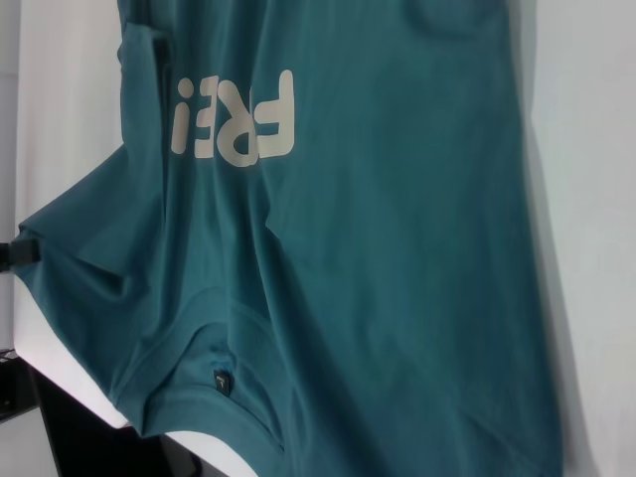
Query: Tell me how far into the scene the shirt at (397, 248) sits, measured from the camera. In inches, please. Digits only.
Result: 10.5
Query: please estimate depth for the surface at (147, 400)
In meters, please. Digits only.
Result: 0.457
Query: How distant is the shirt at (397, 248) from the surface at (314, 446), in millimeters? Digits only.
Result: 113
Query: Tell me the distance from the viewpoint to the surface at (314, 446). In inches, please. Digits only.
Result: 12.0
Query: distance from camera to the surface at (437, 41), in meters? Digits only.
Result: 0.251
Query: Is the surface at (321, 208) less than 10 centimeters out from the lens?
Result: No
